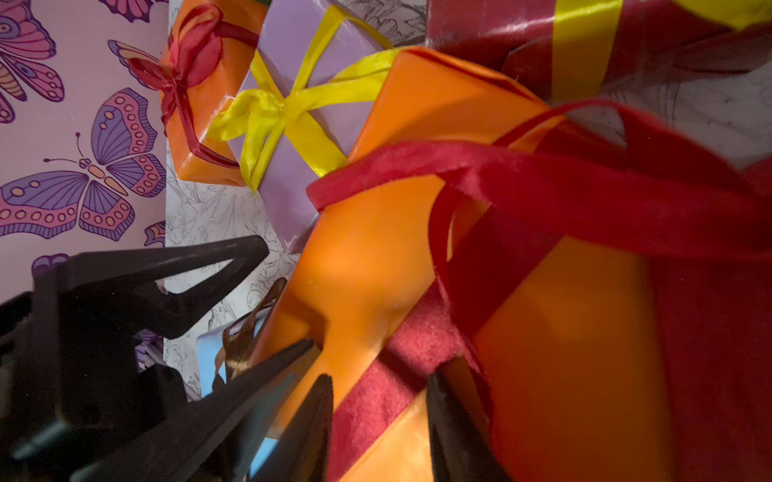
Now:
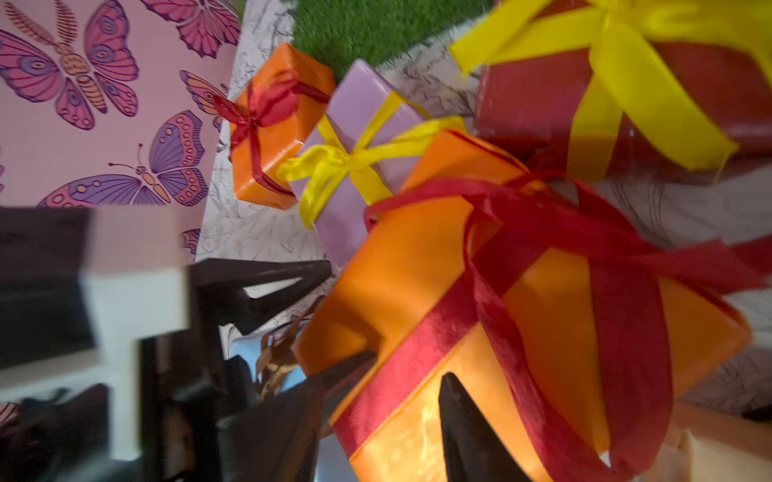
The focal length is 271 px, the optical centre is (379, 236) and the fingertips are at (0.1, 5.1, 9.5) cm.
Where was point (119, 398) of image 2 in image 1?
out of view
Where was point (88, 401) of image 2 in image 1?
out of view
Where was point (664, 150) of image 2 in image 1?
[698, 10]
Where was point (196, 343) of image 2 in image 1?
[51, 371]
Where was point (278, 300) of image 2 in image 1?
[204, 292]
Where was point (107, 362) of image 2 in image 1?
out of view
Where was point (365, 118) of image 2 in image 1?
[302, 48]
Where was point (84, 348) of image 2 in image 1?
out of view
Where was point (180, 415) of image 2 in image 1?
[28, 474]
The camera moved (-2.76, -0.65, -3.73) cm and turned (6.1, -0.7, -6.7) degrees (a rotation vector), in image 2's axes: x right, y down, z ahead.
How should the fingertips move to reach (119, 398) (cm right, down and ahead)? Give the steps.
Same point in image 1: out of view, so can't triangulate
Estimated depth ~ 9.4 cm
Right of the camera ~ -9.1 cm
Down from the camera ~ 5.3 cm
Offset = (right, down, depth) - fingertips = (-9.1, 5.3, 9.4) - (0.1, 5.1, 9.5) = (-9.2, 0.2, -0.1) cm
Between the fingers? no
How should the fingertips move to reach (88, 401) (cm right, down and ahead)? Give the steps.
Same point in image 1: out of view, so can't triangulate
Estimated depth ~ 11.3 cm
Right of the camera ~ -12.2 cm
Down from the camera ~ 6.5 cm
Offset = (right, down, depth) - fingertips = (-12.2, 6.5, 11.3) - (0.1, 5.1, 9.5) = (-12.3, 1.4, 1.8) cm
Between the fingers? no
